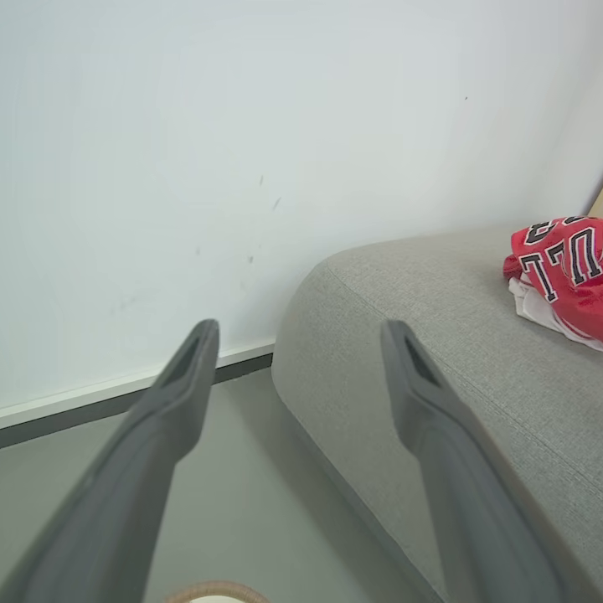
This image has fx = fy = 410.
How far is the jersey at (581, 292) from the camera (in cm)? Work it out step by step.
True size ≈ 13.7 cm
Edges: (564, 218), (593, 339)
Apparent size = √((593 - 564)² + (339 - 218)²) = 124 px
Depth = focal length × true size / apparent size = 410 × 13.7 / 124 = 45.3 cm
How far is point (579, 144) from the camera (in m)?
1.062
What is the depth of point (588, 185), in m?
1.228
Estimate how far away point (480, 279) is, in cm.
52.7
